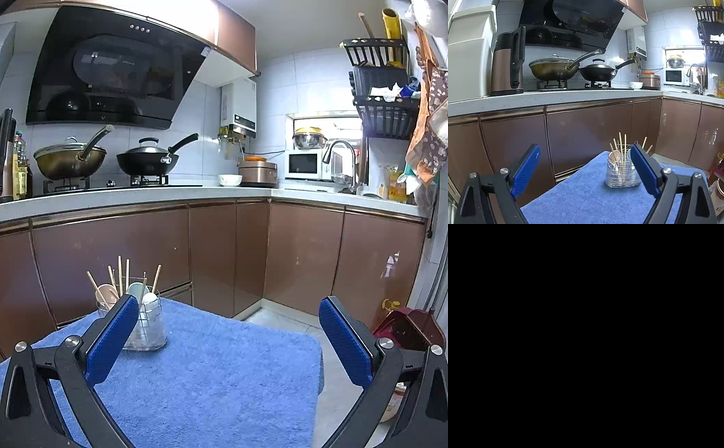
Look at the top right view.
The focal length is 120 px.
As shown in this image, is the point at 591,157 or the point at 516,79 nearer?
the point at 516,79

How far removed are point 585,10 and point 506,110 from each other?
86.2 cm

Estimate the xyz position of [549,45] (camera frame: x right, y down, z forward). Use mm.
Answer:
(-302, -549, 887)

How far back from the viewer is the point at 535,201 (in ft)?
1.007

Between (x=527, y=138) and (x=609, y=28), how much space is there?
3.568 feet

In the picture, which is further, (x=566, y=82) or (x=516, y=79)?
(x=566, y=82)

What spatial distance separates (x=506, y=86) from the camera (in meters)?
0.380

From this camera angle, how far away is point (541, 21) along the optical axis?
673 millimetres

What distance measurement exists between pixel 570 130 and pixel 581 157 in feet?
0.548

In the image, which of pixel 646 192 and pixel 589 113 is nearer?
pixel 646 192

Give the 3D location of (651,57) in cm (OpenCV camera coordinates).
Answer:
(100.9, -84.3, 160.0)

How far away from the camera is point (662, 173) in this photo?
0.228ft

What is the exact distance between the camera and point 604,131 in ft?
2.131

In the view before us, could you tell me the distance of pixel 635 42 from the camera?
1.374 metres

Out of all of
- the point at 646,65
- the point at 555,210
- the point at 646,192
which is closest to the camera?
the point at 555,210

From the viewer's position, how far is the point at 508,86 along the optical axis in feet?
1.256

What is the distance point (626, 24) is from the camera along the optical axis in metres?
1.199

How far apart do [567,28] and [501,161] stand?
0.920 meters

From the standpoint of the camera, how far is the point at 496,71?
0.361 meters

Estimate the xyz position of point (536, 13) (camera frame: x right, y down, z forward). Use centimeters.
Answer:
(-34.6, -68.2, 60.4)

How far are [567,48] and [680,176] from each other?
116.0 centimetres

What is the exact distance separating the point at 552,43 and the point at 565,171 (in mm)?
937

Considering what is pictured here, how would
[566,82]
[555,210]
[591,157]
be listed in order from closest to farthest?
[555,210] < [591,157] < [566,82]
